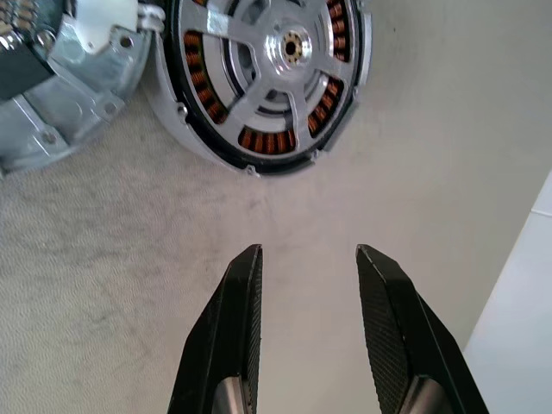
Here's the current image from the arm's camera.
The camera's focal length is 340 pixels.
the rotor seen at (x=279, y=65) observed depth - 13 centimetres.
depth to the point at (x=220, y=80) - 12 centimetres.
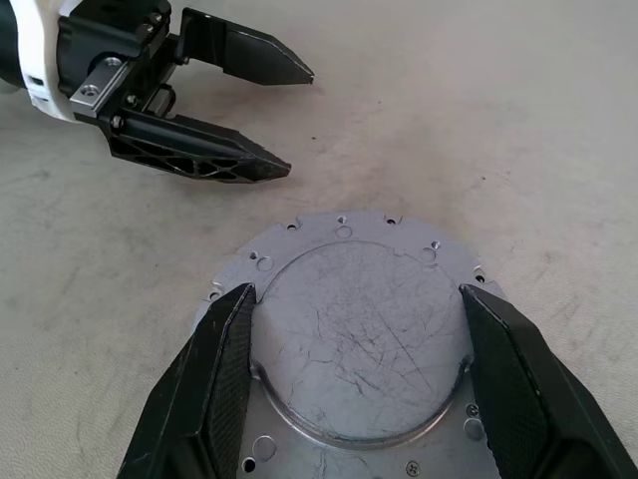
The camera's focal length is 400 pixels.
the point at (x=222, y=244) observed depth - 16 centimetres.
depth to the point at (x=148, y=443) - 6 centimetres.
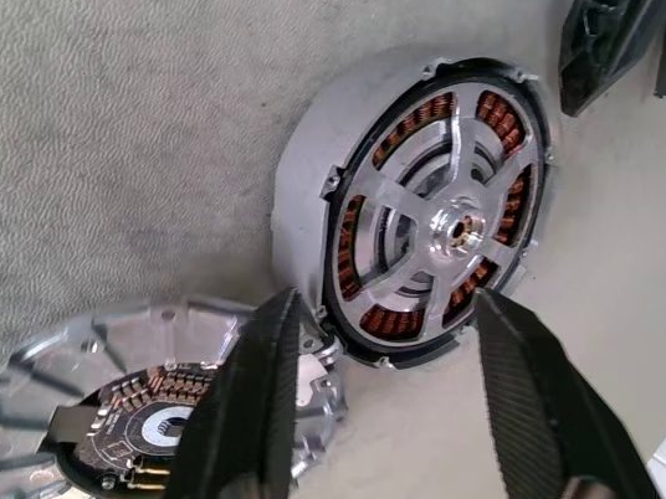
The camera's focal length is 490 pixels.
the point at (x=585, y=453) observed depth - 6 centimetres.
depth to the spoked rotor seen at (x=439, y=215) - 13 centimetres.
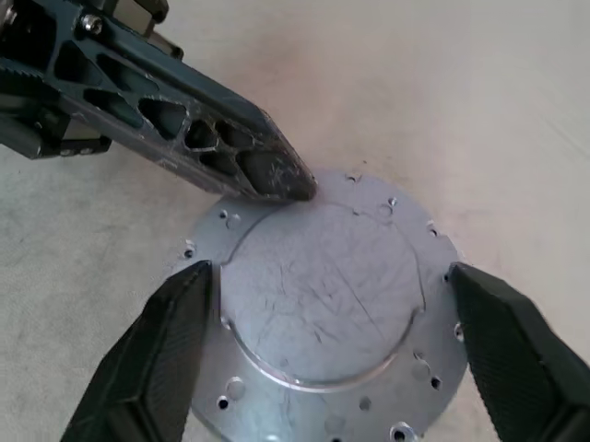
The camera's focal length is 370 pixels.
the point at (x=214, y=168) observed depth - 10 centimetres.
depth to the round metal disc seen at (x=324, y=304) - 10 centimetres.
